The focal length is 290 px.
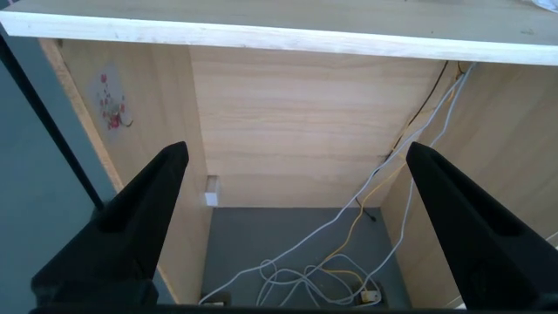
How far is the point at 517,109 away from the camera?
665 millimetres

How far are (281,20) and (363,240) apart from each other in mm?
1102

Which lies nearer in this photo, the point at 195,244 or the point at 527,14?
the point at 527,14

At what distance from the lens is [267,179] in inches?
44.65

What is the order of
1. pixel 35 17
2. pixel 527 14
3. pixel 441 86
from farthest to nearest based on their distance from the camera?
pixel 441 86 → pixel 527 14 → pixel 35 17

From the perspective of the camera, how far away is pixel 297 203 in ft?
4.172

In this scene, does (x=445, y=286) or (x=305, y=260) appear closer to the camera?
(x=445, y=286)

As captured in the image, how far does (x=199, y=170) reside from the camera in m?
0.936

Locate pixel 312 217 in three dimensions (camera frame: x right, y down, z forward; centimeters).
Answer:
(15.3, 21.8, 126.3)

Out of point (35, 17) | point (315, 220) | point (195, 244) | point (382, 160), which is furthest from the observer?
point (315, 220)

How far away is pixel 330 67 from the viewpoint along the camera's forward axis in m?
0.799

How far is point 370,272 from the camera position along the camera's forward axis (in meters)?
1.143

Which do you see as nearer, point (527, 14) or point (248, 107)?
point (527, 14)

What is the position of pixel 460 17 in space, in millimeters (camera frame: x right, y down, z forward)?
(192, -157, 298)

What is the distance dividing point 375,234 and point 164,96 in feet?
3.314

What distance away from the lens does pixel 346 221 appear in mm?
1258

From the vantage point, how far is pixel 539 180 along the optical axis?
0.620 metres

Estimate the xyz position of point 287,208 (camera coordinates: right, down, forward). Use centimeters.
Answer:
(4.4, 18.2, 127.9)

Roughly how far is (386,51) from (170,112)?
49.0 centimetres

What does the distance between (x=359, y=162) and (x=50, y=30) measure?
3.244 feet

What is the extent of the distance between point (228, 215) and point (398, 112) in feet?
2.546

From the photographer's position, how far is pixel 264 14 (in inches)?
10.93

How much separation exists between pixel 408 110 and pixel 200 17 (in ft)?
2.695
